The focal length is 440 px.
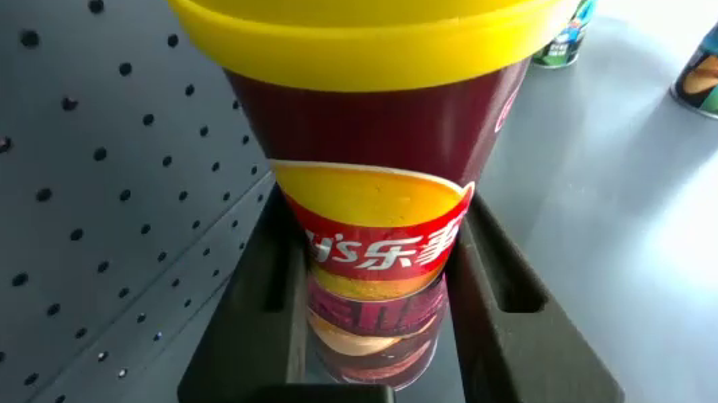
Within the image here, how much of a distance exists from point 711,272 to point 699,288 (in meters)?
0.02

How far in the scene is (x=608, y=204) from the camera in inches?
12.65

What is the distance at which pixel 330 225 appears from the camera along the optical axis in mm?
80

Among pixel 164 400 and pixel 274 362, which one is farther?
pixel 164 400

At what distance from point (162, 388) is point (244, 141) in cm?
15.1

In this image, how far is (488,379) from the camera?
0.246 feet

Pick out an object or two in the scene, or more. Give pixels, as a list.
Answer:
- pegboard (19, 149)
- held crisp can (379, 203)

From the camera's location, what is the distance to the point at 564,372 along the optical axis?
0.07 m

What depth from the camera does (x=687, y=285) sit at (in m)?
0.28

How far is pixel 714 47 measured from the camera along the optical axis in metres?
0.36

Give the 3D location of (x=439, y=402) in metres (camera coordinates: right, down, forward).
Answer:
(0.042, 0.106, 0.233)

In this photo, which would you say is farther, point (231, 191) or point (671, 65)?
point (671, 65)

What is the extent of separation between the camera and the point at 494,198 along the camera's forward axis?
0.33 meters

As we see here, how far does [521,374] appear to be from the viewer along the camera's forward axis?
0.07 metres

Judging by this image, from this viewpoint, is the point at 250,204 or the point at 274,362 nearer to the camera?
the point at 274,362

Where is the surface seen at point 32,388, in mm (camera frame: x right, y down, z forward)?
(-156, 90, 201)

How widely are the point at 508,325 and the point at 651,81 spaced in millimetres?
453

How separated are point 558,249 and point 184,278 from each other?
0.24 m
